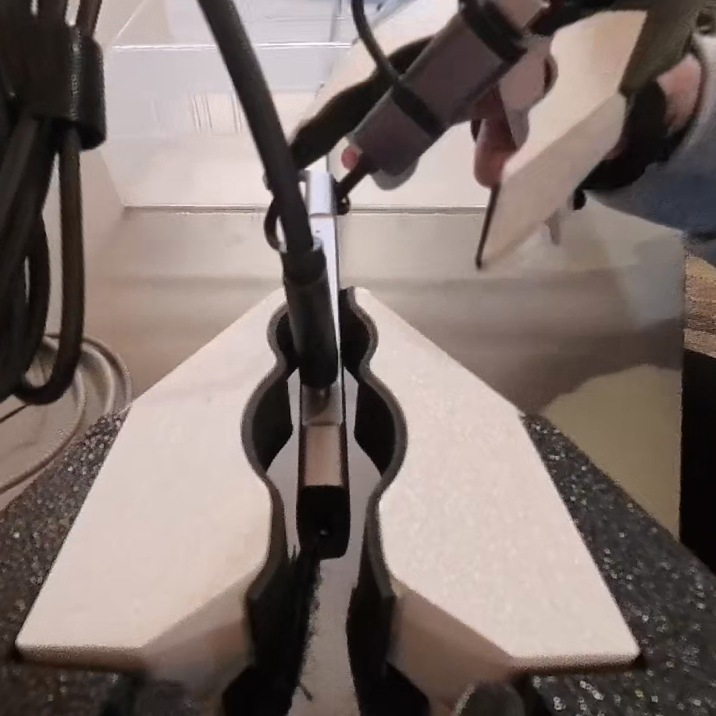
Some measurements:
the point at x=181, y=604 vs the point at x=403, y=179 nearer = The point at x=181, y=604
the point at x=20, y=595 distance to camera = 0.067m
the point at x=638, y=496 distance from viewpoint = 0.251m
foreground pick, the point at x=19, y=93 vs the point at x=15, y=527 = The point at x=15, y=527
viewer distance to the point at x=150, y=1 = 0.454m
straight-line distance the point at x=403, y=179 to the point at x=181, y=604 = 0.228m
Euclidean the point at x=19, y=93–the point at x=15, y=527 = 0.095m
